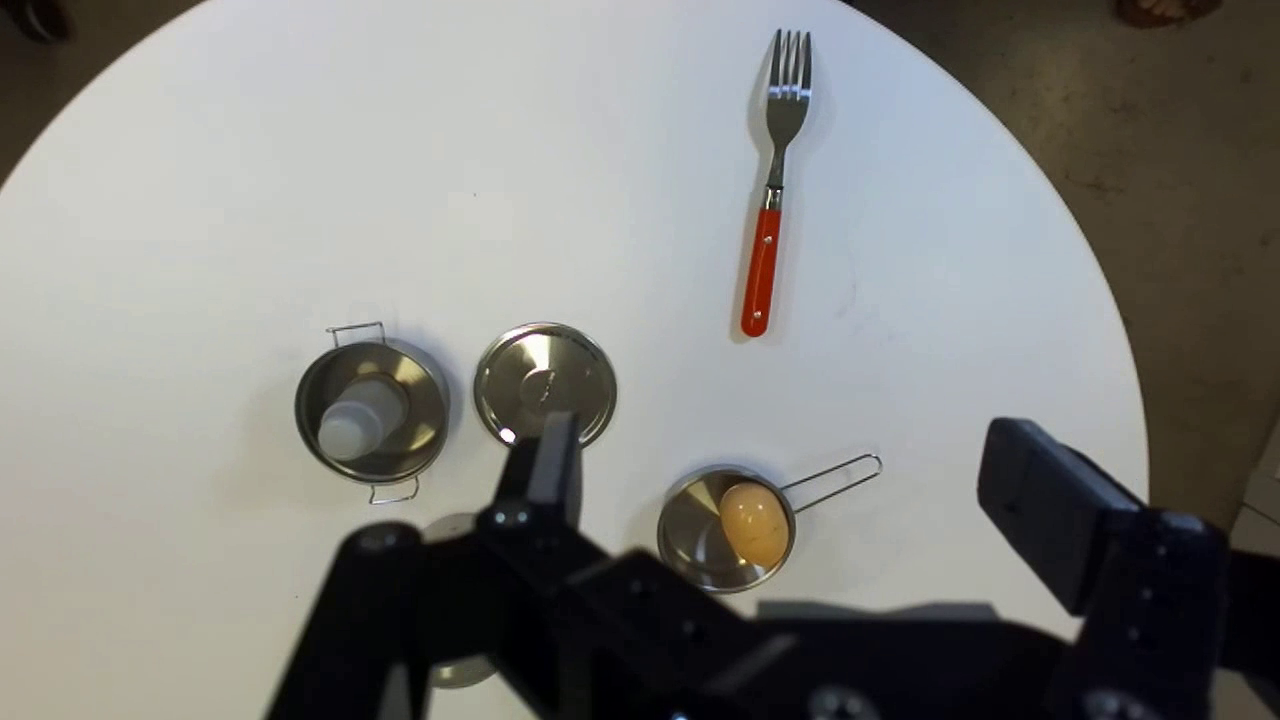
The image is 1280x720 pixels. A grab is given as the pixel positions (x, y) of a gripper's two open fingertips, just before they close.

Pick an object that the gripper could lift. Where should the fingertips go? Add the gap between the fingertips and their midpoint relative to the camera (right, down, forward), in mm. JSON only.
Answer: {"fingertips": [[744, 193], [797, 199]], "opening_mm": 35, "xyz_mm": [84, -108, 478]}

